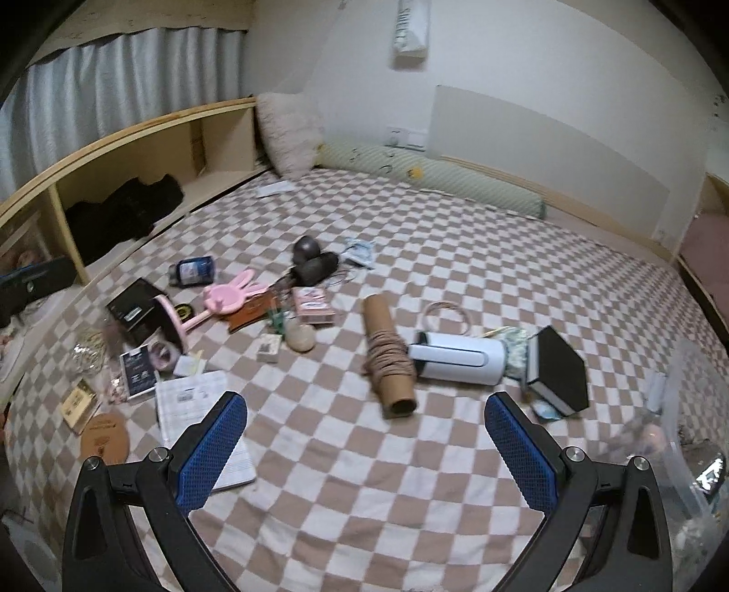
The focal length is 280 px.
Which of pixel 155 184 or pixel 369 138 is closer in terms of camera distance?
pixel 155 184

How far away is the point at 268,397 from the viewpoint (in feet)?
1.147

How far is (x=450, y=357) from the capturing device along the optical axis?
35.2 centimetres

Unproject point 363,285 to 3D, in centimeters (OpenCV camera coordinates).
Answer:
(-0.6, -5.3, 52.6)

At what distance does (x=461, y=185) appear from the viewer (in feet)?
2.912

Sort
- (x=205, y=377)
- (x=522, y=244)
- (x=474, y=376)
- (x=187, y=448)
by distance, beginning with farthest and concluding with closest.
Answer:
(x=522, y=244), (x=474, y=376), (x=205, y=377), (x=187, y=448)

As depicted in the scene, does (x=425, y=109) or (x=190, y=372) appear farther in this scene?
(x=425, y=109)

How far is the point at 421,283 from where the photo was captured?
53.8 centimetres

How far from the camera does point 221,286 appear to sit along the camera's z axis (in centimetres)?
45.3

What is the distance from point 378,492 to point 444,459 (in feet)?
0.286

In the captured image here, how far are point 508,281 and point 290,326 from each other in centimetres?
46.6

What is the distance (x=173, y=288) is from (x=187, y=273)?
5.1 centimetres

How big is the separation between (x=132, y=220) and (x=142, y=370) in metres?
0.428

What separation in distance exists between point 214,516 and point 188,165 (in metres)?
1.097

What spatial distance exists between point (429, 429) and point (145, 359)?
41.9 centimetres

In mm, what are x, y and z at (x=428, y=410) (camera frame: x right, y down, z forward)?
(80, 126, 345)

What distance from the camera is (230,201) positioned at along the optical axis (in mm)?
719

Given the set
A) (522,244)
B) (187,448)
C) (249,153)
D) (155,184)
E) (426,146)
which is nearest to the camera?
(187,448)

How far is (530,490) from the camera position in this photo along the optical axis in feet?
0.213

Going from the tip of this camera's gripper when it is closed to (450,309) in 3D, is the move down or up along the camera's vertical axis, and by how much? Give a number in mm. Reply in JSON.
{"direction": "up", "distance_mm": 45}

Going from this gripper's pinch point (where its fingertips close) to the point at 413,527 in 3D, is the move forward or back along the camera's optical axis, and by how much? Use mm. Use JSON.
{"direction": "forward", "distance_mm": 102}

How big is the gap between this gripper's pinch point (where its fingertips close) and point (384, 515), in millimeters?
210

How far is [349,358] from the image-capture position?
40.9 cm

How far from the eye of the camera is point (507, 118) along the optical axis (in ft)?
2.503

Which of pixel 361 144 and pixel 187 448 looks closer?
pixel 187 448

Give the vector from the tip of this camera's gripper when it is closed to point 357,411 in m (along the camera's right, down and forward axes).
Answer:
(-0.013, 0.087, 0.213)

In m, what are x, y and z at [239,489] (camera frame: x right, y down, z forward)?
(-0.142, 0.196, 0.247)
